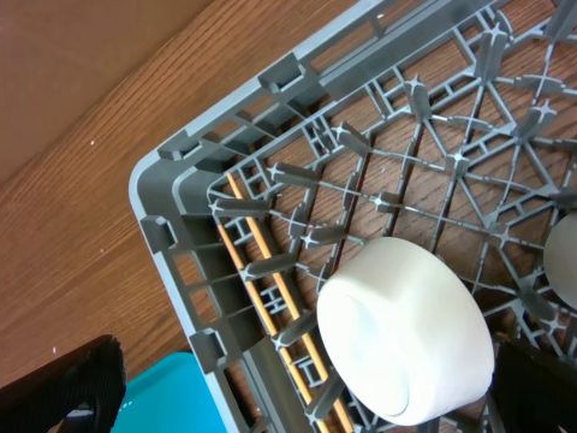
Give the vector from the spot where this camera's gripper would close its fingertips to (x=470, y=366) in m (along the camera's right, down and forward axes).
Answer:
(0.094, 0.046, 0.110)

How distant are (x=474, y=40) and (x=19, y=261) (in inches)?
22.06

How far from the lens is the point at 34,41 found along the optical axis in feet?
1.142

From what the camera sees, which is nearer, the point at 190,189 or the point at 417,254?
the point at 417,254

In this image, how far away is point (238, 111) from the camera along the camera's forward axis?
27.5 cm

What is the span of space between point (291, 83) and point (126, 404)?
38.3cm

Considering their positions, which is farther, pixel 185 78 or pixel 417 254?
pixel 185 78

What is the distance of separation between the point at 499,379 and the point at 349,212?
0.245m

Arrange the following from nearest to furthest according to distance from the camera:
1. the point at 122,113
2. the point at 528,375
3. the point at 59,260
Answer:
1. the point at 528,375
2. the point at 122,113
3. the point at 59,260

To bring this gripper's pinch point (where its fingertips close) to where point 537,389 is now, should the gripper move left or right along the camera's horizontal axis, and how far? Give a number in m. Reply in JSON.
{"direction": "right", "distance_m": 0.045}

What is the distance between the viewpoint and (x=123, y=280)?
0.439 m

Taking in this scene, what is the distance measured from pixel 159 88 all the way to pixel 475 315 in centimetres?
37.1

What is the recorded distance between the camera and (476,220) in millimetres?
289

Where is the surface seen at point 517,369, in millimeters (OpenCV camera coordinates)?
(50, 34, 82)

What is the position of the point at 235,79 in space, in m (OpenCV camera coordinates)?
(-0.052, -0.133, 0.383)

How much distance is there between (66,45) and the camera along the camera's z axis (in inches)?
14.42

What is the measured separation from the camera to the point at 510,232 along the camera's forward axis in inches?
10.99

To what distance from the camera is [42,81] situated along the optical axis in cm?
39.3

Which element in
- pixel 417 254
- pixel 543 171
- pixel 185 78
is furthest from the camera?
pixel 185 78

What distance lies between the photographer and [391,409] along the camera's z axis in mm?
229

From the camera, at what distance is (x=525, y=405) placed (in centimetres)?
8.0

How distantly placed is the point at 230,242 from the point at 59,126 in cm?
26.9

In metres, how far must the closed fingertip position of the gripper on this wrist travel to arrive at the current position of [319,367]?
0.245

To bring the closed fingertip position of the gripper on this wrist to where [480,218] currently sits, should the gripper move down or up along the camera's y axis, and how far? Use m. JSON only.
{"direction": "up", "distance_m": 0.033}

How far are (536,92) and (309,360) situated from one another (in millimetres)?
274

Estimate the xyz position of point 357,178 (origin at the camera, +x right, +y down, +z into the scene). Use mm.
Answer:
(59, -32, 326)
